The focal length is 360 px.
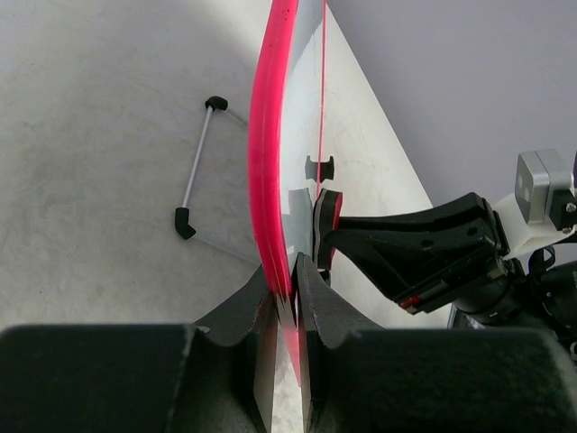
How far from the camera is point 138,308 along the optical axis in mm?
238

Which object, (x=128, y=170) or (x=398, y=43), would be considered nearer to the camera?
(x=128, y=170)

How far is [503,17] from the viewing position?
0.598m

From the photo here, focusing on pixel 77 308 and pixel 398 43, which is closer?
pixel 77 308

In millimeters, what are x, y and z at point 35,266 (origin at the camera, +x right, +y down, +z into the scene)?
(-148, 26, 203)

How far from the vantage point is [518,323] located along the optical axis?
0.978 feet

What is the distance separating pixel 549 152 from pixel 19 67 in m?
0.373

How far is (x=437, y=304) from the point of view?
0.961 ft

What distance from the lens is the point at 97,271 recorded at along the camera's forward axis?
0.744ft

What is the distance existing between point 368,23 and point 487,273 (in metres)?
0.614

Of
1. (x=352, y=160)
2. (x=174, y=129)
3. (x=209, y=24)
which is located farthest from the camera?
(x=352, y=160)

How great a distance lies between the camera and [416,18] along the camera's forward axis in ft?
2.149

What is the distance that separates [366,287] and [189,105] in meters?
0.299

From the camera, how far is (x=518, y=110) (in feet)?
2.115

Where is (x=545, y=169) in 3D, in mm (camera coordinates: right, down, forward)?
(176, -36, 241)

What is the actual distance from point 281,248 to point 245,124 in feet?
1.028

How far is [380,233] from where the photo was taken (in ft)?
0.976

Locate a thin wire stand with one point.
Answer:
(196, 162)
